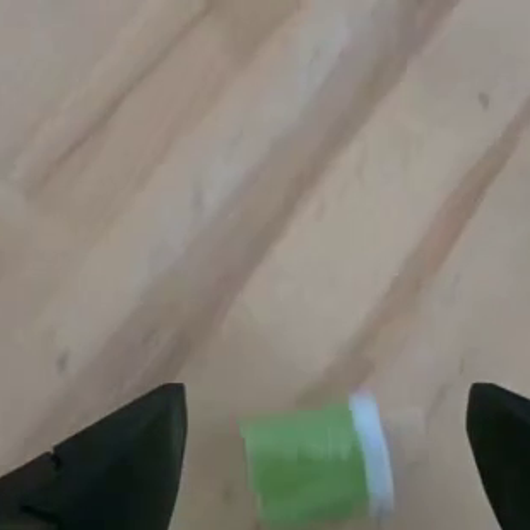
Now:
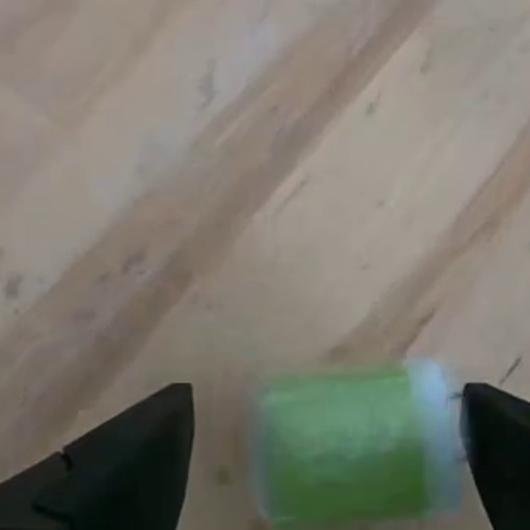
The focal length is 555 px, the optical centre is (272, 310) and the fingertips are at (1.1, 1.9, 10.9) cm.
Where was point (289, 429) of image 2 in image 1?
[272, 455]
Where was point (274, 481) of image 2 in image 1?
[261, 492]
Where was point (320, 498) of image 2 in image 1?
[296, 502]
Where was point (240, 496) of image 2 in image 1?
[241, 510]
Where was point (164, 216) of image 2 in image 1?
[170, 302]
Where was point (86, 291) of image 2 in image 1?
[116, 361]
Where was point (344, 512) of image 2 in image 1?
[314, 512]
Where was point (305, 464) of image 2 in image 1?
[281, 476]
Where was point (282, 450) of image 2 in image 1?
[266, 467]
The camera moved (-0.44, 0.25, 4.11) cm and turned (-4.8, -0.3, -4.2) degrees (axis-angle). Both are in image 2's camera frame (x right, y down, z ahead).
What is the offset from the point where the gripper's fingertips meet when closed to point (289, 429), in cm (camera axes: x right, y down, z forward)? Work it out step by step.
In image 1: (272, 455)
Lens distortion: small
Corrected for the turn = (272, 455) rotated by (4.8, 0.3, 4.2) degrees = (266, 406)
Shift in x = 266 - 289 = -23 px
Pixels from centre = 266 - 272 = -6 px
Depth = (focal length * move right - pixels from centre * move ahead) / shift = (555 * (-0.44) - (-6) * 4.11) / (-23) = (-244.2 - (-24.66)) / (-23) = -219.54 / (-23) = 9.5 cm
Right of the camera = (x - centre x) * depth / focal length = (289 - 272) * 9.5 / 555 = 0.3 cm
Down from the camera = (y - centre y) * depth / focal length = (429 - 310) * 9.5 / 555 = 2.0 cm
Offset = (right, down, depth) - fingertips = (0.3, 2.0, 9.5) - (1.1, 1.9, 10.9) = (-0.8, 0.1, -1.4) cm
If I closed now, would that point be between the fingertips? yes
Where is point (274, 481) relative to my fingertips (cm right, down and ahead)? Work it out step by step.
In image 1: (261, 492)
Lens distortion: small
Corrected for the turn = (261, 492) rotated by (4.8, 0.3, 4.2) degrees = (253, 441)
Shift in y = 441 - 481 = -40 px
Pixels from centre = 441 - 310 = 131 px
Depth = (focal length * move down - pixels from centre * move ahead) / shift = (555 * 0.25 - 131 * 4.11) / (-40) = (138.75 - 538.41) / (-40) = -399.66 / (-40) = 10.0 cm
Right of the camera = (x - centre x) * depth / focal length = (274 - 272) * 10.0 / 555 = 0.0 cm
Down from the camera = (y - centre y) * depth / focal length = (481 - 310) * 10.0 / 555 = 3.1 cm
Offset = (right, down, depth) - fingertips = (0.0, 3.1, 10.0) - (1.1, 1.9, 10.9) = (-1.1, 1.2, -0.9) cm
If I closed now, would that point be between the fingertips? yes
